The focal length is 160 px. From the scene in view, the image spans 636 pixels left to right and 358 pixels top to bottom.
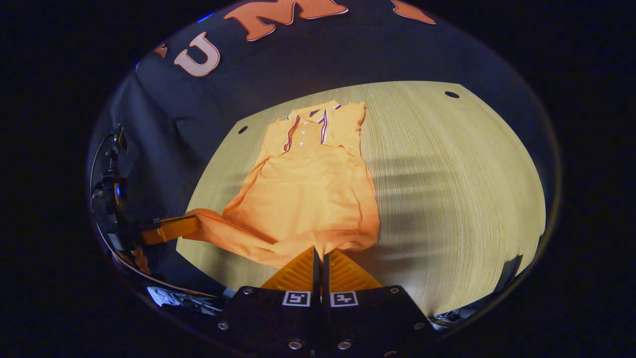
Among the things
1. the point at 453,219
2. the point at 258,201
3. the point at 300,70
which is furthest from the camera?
the point at 300,70

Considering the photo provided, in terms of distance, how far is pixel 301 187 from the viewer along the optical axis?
0.953ft

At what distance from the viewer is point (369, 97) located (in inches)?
16.53

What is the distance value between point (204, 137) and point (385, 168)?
2.874ft

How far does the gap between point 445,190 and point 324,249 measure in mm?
206

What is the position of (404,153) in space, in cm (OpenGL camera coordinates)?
(15.5, 6.0, -25.7)

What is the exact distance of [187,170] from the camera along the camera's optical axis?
75.6 centimetres

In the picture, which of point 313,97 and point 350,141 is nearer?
point 350,141

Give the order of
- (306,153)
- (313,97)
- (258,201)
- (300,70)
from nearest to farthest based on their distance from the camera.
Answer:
(258,201) → (306,153) → (300,70) → (313,97)

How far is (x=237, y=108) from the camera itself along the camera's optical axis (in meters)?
0.657

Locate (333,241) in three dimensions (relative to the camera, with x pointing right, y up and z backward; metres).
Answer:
(0.014, -0.067, -0.150)

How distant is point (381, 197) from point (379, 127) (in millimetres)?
191

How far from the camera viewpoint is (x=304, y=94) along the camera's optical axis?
58.4 cm

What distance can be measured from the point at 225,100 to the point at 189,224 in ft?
2.356

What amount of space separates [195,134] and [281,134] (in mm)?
588

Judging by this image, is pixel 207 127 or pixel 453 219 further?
pixel 207 127

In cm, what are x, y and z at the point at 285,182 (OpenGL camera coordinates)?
(-6.5, 0.1, -31.0)

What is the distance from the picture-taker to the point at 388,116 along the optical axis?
332mm

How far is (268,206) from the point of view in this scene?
29.1 centimetres

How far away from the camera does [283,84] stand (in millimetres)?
532

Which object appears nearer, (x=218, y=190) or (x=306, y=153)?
(x=306, y=153)

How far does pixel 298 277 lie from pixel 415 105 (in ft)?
1.565

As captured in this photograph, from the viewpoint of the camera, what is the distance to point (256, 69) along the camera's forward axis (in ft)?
1.452
